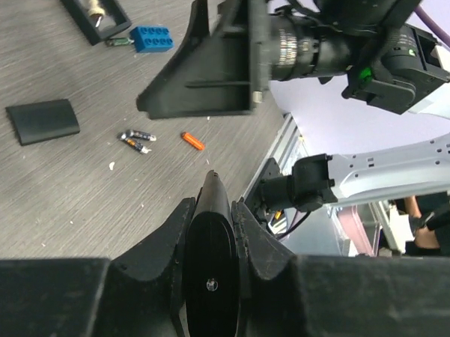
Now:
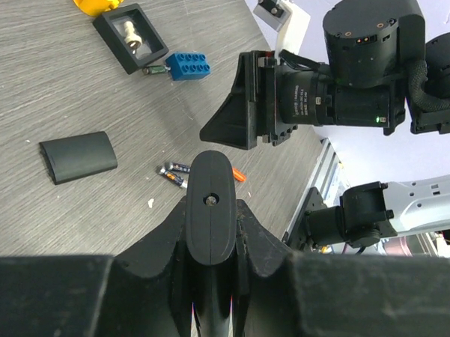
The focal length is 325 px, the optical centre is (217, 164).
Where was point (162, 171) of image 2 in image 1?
[123, 138]
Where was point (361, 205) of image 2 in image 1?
[308, 174]
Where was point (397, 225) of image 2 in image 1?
[338, 192]
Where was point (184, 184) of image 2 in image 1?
[144, 150]
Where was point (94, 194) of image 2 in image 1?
[58, 156]
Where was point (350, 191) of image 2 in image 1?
[300, 161]
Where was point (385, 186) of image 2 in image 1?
[330, 157]
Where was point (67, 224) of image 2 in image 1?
[32, 181]
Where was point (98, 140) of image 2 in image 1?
[61, 107]
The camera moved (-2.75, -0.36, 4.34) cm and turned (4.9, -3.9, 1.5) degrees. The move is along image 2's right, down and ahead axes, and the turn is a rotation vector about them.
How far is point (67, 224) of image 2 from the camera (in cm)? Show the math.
Same point in image 1: (32, 181)
Lens distortion: small
With the camera's turn undone = (32, 181) rotated by (-4.9, 3.9, -1.5) degrees = (60, 212)
Parallax in y = 212 - 224 = -12 px
Pixels from centre = 212 - 164 = 48 px
Depth = (focal length * move down - pixels from centre * move ahead) / parallax = (325 * (-0.36) - 48 * 4.34) / (-12) = (-117 - 208.32) / (-12) = -325.32 / (-12) = 27.1 cm
